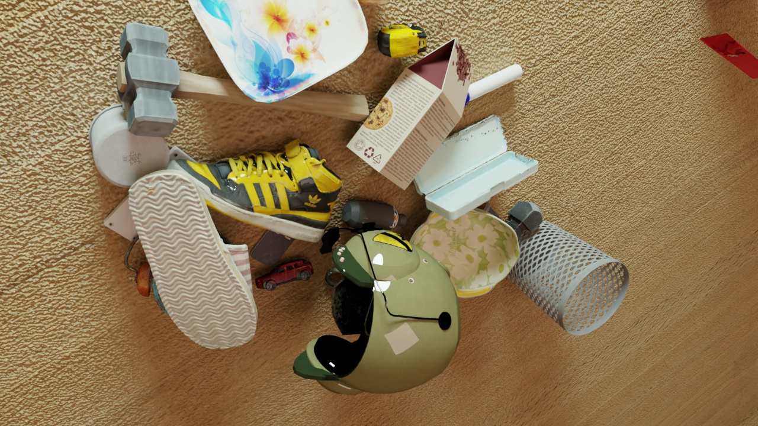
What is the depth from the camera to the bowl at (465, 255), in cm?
93.9
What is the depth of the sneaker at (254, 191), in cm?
72.0
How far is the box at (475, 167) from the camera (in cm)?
86.3
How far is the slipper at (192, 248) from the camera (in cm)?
67.8
